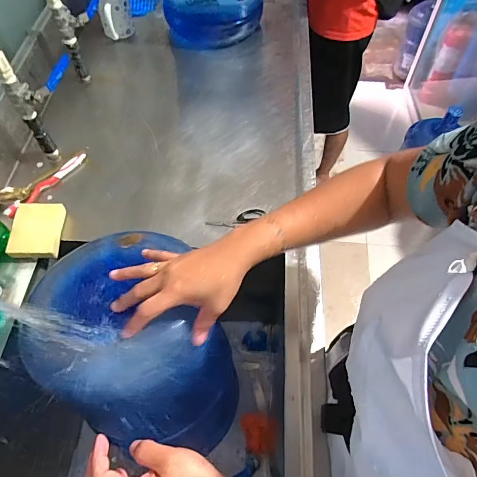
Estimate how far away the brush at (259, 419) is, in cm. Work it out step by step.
Edges: (256, 369), (275, 447)
Physical size across the line of sight ≈ 18.1 cm
Size in pixels = √((275 − 256)² + (447 − 369)²) = 80 px
Focal length ≈ 370 px
Depth = focal length × physical size ÷ size in pixels = 370 × 18.1 ÷ 80 = 83.7 cm
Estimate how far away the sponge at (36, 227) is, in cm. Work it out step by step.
Edges: (10, 229), (63, 229)
Physical size across the line of sight ≈ 9.1 cm
Size in pixels = 63 − 10 = 53 px
Depth = focal length × physical size ÷ size in pixels = 370 × 9.1 ÷ 53 = 63.5 cm
